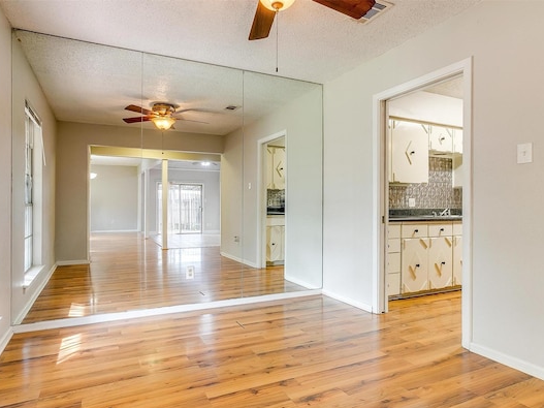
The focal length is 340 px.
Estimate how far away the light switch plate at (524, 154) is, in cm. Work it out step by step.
Opposite edges: (524, 143), (524, 163)
Actual size ≈ 12.7 cm
Size in the image = 163 - 143 = 20 px
Distance = focal length × actual size / size in the image = 340 × 12.7 / 20 = 215.9 cm
